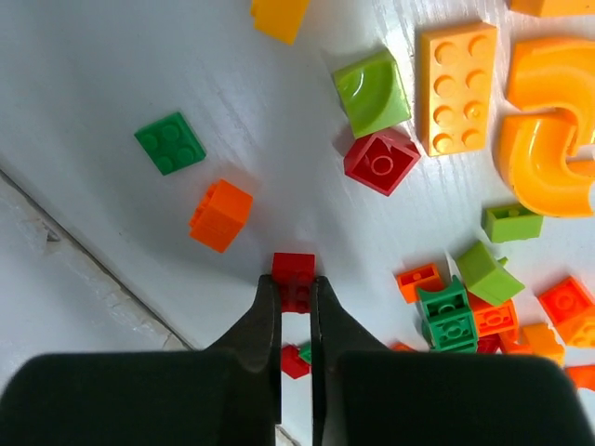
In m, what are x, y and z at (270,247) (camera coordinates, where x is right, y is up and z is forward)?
(-0.013, -0.008, 0.139)

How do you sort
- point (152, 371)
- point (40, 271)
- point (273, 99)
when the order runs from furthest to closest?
point (40, 271), point (273, 99), point (152, 371)

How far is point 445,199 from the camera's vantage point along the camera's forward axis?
12.4cm

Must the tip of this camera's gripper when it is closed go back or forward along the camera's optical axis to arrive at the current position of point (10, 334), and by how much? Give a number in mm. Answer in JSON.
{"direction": "forward", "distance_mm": 21}

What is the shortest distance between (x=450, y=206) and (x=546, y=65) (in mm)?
49

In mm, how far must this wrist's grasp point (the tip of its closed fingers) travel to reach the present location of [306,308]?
12

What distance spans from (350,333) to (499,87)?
0.079 metres

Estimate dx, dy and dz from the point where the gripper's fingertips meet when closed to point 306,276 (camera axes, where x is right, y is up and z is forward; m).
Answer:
(0.004, 0.003, -0.011)

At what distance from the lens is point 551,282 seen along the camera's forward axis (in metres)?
0.145

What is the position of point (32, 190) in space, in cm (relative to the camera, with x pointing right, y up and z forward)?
(-9.5, 1.3, 12.6)

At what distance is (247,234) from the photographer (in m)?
0.136

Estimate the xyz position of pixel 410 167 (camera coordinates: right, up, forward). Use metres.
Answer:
(0.031, 0.017, 0.106)

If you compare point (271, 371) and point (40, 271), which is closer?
point (271, 371)

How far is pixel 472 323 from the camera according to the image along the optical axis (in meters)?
0.132

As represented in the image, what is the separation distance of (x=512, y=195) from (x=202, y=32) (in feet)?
0.356

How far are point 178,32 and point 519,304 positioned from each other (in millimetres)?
161

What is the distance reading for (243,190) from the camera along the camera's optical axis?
0.407 feet

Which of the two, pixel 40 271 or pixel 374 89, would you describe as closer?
pixel 374 89

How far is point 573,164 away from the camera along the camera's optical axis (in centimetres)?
11.2

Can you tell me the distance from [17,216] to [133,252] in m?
0.039

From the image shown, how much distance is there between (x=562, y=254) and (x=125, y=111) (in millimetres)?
160

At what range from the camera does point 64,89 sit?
10.5cm

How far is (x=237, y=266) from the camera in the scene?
0.145 m

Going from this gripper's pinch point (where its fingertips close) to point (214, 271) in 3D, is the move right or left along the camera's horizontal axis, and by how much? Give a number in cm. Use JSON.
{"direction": "left", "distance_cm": 3.3}

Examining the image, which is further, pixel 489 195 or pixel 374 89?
pixel 489 195

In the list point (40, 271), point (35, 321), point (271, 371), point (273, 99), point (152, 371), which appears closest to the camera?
point (152, 371)

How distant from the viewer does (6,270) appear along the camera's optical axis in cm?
14.2
